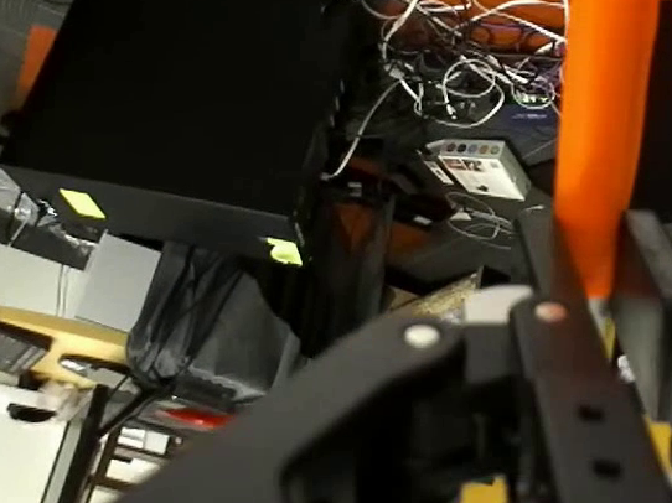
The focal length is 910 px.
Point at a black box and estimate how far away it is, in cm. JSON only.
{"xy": [179, 83], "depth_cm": 163.5}
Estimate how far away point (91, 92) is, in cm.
162.2
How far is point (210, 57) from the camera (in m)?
1.661
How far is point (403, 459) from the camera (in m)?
0.121
